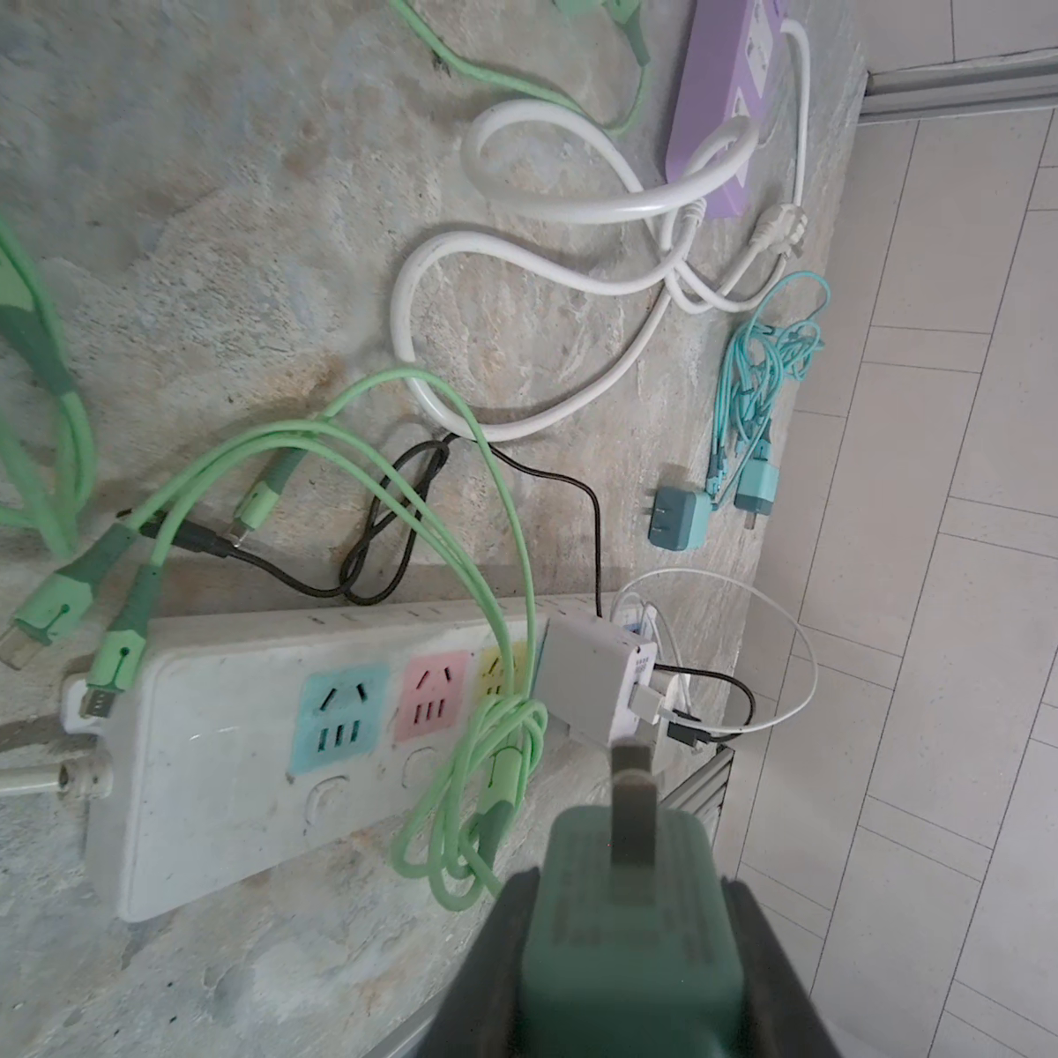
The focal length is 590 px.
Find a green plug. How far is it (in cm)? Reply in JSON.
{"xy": [122, 648], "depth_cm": 15.5}
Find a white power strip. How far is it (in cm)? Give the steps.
Pixel: (281, 733)
Opposite edges: (231, 614), (326, 842)
Size in the image = √((326 − 231)² + (842 − 614)²) = 247 px
Actual size ≈ 8.7 cm
Depth = focal length × actual size ÷ size in the image = 590 × 8.7 ÷ 247 = 20.8 cm
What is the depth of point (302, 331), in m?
0.20
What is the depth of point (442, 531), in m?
0.26
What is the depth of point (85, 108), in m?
0.14
